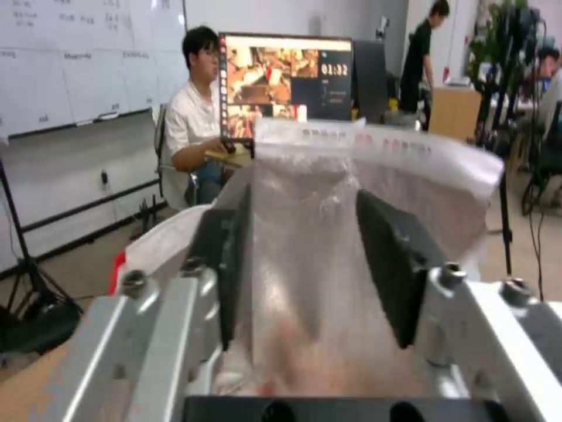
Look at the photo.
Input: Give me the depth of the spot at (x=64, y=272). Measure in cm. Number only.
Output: 230
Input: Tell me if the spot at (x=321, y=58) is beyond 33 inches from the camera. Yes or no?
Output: Yes.
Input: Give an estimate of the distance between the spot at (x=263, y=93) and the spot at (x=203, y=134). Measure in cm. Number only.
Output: 70
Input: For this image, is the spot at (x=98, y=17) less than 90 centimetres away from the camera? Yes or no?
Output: No.
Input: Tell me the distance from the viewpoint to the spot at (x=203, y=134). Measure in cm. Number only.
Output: 187
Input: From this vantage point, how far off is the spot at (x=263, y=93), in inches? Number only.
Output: 52
